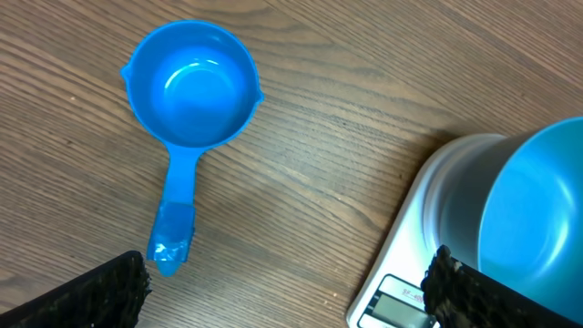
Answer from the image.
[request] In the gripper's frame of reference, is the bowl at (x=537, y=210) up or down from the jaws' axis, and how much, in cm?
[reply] Down: 8.0 cm.
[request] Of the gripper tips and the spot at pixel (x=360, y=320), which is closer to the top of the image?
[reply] The gripper tips.
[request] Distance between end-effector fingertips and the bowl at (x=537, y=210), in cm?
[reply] 27.8 cm.
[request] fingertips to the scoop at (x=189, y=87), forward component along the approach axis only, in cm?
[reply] 17.5 cm.
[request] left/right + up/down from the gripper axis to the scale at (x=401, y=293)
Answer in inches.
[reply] Right: 3.8 in / down: 5.6 in.
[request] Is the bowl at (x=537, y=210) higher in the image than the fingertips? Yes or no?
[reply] Yes.
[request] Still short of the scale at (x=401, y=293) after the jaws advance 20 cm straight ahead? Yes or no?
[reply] No.
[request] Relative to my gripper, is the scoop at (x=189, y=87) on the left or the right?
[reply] Left.
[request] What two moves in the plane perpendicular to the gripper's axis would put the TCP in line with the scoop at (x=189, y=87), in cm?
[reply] Left: 8.4 cm / up: 2.3 cm.
